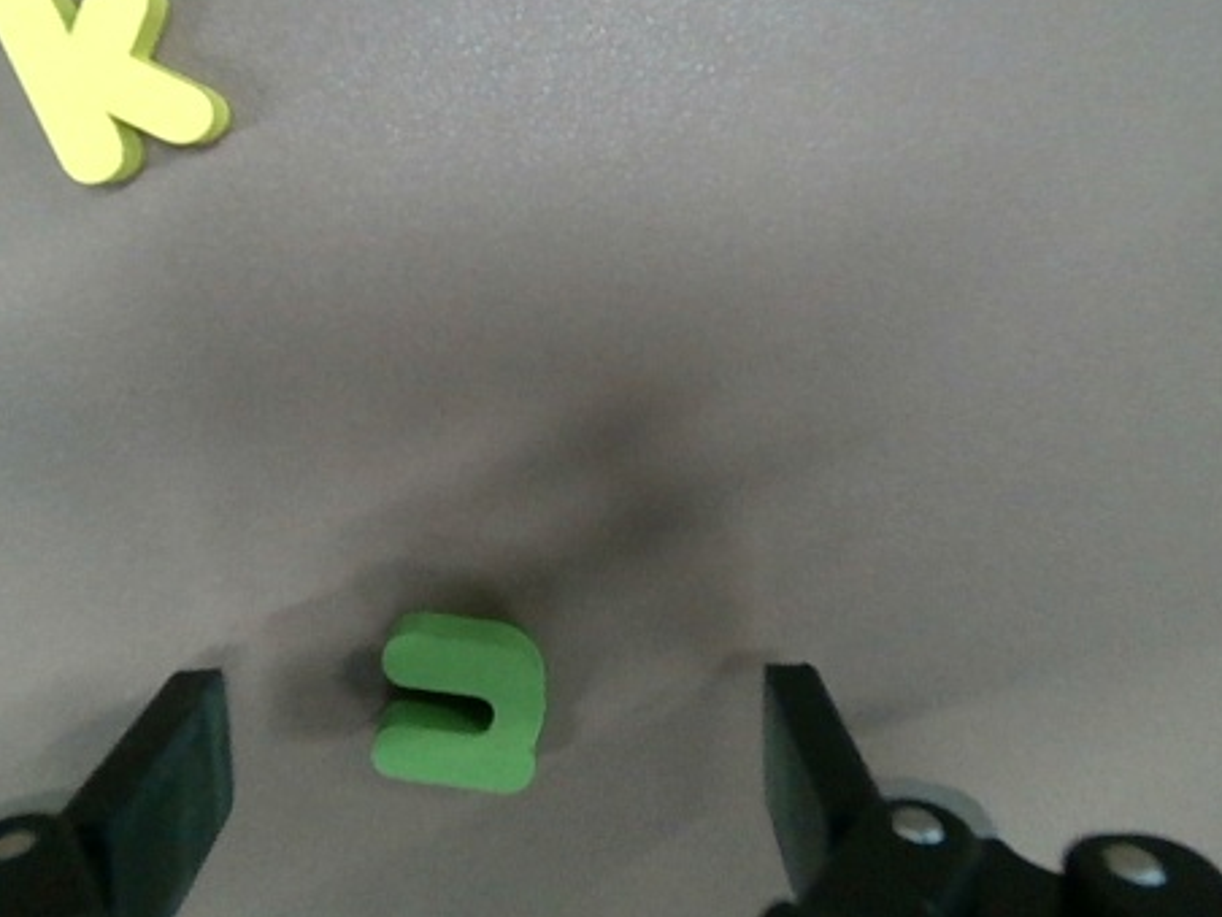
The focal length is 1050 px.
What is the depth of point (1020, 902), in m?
0.102
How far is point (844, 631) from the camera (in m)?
0.156
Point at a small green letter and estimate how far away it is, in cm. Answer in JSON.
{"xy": [460, 701], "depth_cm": 15.7}
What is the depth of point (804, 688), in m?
0.141
